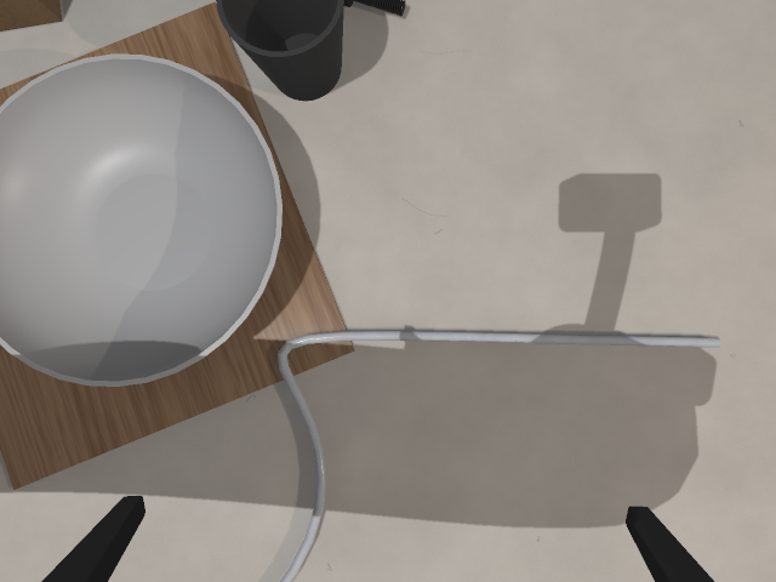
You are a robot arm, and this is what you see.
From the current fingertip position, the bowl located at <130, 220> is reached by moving 16.9 centimetres to the left, 0.7 centimetres up and 24.3 centimetres forward.
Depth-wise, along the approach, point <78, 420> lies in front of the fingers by 19.2 centimetres.
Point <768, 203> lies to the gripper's right.
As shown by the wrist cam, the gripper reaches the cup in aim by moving up.
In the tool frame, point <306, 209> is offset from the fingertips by 5.6 centimetres to the left, 1.3 centimetres up and 25.1 centimetres forward.
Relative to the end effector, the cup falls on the left.
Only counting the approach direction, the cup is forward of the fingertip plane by 29.4 centimetres.
